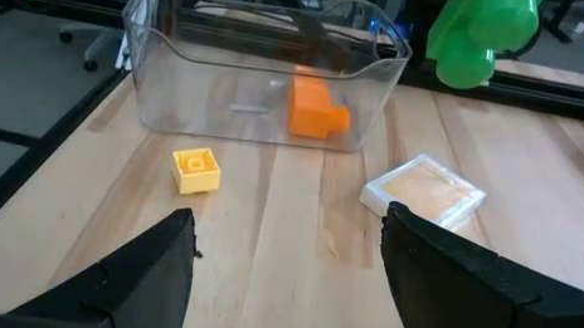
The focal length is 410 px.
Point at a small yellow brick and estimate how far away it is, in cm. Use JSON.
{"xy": [195, 169], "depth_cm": 32.7}
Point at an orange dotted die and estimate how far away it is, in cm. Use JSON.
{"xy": [317, 118], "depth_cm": 38.3}
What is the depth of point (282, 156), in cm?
39.2
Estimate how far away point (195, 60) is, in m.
0.340
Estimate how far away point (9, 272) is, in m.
0.257
